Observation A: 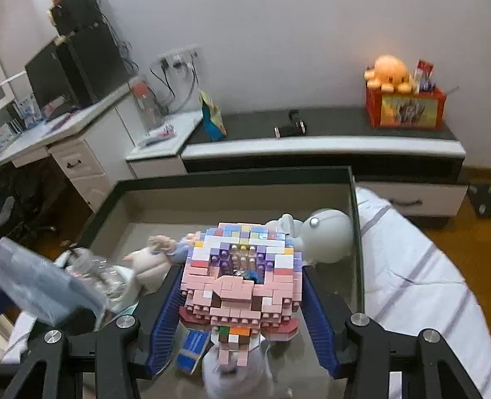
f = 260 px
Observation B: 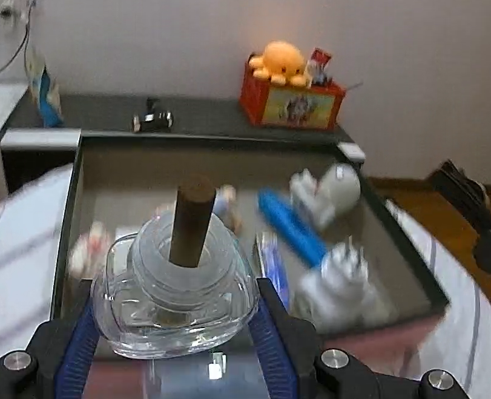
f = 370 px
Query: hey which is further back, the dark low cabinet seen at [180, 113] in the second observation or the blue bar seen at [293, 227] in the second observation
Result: The dark low cabinet
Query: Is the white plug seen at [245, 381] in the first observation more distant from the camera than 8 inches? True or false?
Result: False
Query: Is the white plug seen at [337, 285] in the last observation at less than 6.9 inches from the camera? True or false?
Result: False
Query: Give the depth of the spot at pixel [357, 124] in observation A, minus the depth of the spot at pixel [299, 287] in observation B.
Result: 26.4 inches
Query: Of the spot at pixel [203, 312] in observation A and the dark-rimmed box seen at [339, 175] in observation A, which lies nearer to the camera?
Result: The spot at pixel [203, 312] in observation A
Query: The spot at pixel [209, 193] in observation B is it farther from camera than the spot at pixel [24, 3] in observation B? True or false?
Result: False
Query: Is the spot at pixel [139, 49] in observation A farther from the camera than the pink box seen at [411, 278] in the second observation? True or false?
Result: True
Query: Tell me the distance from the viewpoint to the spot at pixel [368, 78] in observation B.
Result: Approximately 57.9 inches
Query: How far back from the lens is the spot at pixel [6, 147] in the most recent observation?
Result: Approximately 35.1 inches
